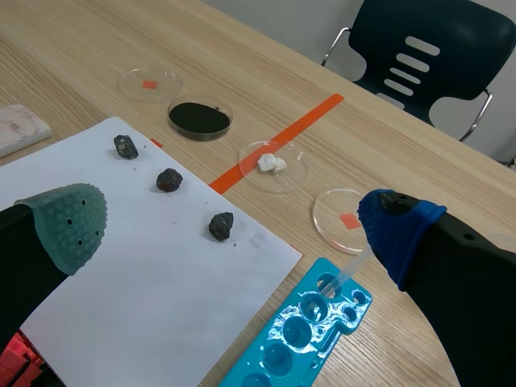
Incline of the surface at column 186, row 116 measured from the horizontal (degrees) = 4
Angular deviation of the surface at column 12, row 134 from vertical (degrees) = 86
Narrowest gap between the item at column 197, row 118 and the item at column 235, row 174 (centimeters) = 4.7
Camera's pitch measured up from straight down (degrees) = 41
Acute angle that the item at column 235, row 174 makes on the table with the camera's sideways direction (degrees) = 51
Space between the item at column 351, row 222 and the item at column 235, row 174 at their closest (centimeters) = 12.2
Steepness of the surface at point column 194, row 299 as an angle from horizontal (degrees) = 1
